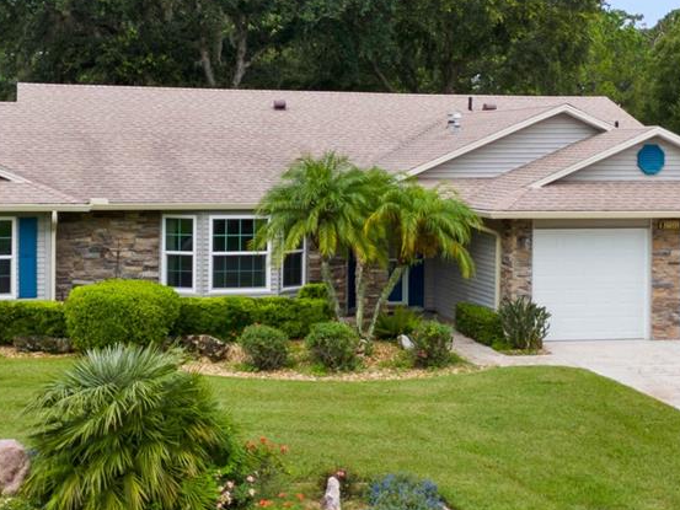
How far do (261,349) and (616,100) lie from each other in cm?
5089

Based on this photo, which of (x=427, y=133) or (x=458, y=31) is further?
(x=458, y=31)

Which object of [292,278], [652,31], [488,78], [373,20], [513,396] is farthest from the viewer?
[652,31]

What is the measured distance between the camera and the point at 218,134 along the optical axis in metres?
20.6

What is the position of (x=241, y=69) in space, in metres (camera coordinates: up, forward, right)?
(7.30, 34.13, -3.87)

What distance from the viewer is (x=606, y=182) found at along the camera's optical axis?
17347mm

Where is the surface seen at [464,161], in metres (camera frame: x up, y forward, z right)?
(1.97, 18.62, 2.59)

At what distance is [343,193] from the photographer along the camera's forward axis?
48.0ft

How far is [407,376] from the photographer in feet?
44.8

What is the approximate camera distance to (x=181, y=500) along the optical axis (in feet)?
24.7

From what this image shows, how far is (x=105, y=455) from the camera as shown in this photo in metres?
7.50

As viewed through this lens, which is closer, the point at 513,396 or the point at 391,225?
the point at 513,396

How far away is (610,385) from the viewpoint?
1304 cm

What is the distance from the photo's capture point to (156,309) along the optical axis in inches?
563

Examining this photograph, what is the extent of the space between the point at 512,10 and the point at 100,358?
105 ft

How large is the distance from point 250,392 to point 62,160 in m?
8.13

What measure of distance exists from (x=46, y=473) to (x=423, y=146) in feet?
46.7

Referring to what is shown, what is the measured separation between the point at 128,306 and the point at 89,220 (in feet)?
11.7

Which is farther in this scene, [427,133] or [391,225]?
[427,133]

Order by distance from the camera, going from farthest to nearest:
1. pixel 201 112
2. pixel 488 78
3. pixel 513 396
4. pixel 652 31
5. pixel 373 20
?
pixel 652 31
pixel 488 78
pixel 373 20
pixel 201 112
pixel 513 396

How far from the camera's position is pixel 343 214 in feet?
47.7

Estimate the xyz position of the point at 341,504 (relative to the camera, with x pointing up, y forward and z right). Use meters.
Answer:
(-2.32, 8.31, 0.00)

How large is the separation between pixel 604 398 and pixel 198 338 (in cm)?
634
